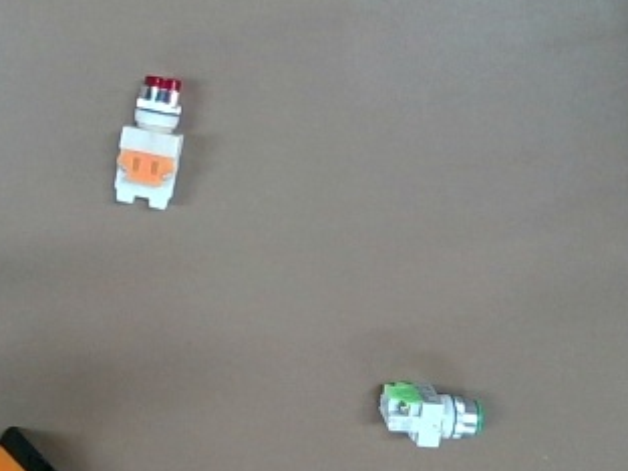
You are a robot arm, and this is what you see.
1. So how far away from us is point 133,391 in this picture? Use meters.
0.542 m.
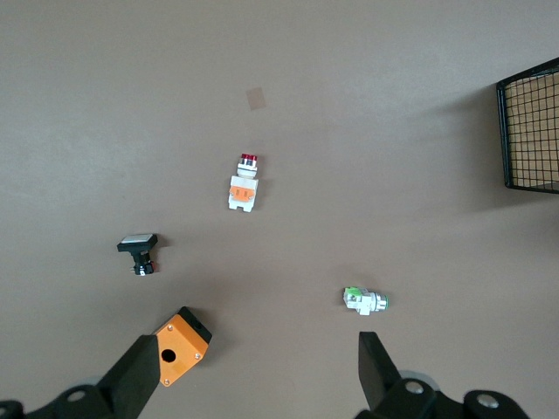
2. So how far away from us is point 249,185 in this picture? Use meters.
0.491 m.
